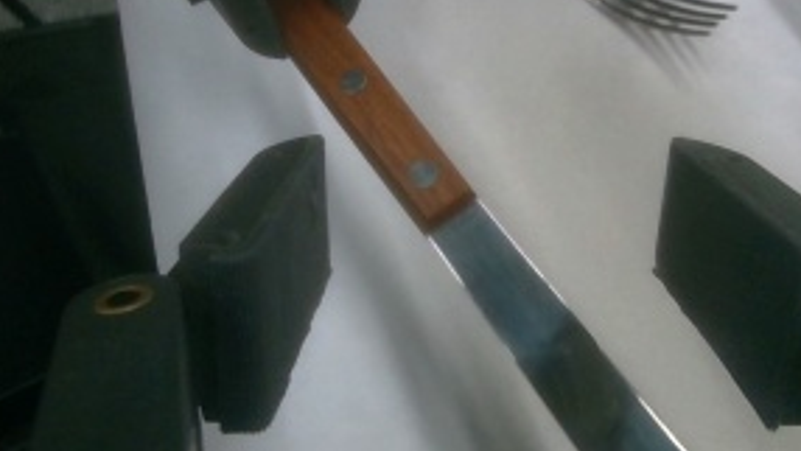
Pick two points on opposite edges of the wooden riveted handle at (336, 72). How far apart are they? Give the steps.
Actual size ≈ 1.3 cm
Edges: (316, 88), (365, 51)
Size in the image = √((365 − 316)² + (88 − 51)²) = 61 px
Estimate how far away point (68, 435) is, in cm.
4.8
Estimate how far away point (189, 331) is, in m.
0.068
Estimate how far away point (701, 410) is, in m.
0.152
